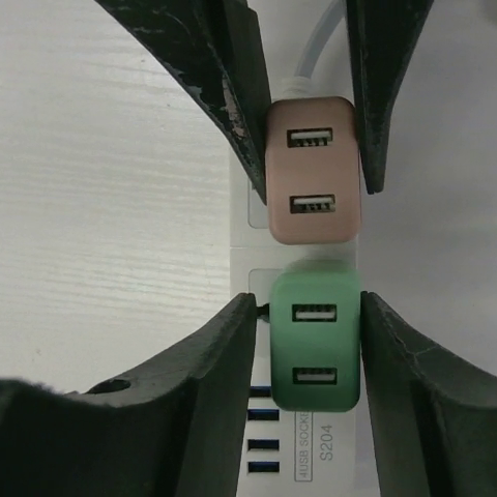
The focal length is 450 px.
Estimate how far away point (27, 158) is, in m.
0.20
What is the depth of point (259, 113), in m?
0.12
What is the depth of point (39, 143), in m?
0.20
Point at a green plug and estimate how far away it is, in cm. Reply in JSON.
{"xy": [316, 347], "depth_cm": 12.5}
